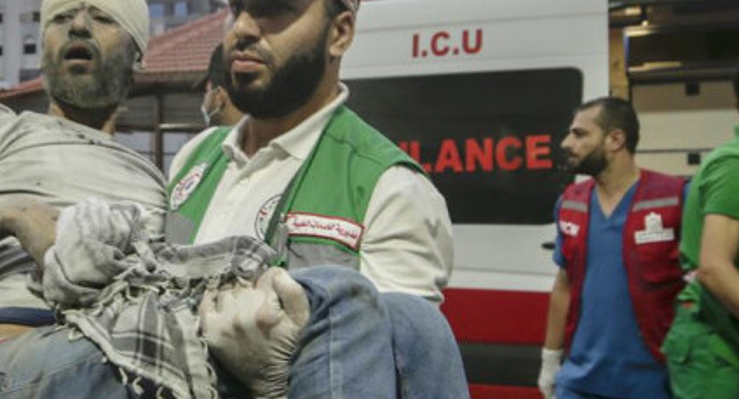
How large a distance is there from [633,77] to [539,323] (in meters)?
2.99

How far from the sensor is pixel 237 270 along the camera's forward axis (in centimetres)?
151

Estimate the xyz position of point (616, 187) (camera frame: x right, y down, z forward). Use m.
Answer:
(1.00, -0.05, 4.62)

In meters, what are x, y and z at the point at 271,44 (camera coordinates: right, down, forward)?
(-0.18, -0.29, 1.96)

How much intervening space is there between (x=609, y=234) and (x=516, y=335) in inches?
88.6

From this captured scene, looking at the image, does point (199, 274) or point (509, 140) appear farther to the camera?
point (509, 140)

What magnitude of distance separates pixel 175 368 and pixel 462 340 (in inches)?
215

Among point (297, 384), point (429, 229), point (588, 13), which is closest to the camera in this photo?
point (297, 384)

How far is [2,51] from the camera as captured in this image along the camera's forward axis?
2995 inches

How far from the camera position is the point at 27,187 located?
188 cm

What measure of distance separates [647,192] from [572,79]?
2.26 m

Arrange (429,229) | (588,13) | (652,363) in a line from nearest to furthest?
1. (429,229)
2. (652,363)
3. (588,13)

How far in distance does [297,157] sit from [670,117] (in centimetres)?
783

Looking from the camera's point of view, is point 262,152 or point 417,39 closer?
point 262,152

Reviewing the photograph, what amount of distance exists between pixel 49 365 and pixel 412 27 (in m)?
5.72

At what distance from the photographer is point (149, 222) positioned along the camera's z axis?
5.52 feet

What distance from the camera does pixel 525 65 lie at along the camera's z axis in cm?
679

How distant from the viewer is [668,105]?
9324 mm

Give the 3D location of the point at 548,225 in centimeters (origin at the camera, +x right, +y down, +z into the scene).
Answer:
(106, 16, 669)

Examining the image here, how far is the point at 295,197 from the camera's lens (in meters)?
1.86

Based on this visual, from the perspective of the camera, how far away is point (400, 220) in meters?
1.79

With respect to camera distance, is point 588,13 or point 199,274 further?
point 588,13

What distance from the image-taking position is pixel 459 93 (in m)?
6.96
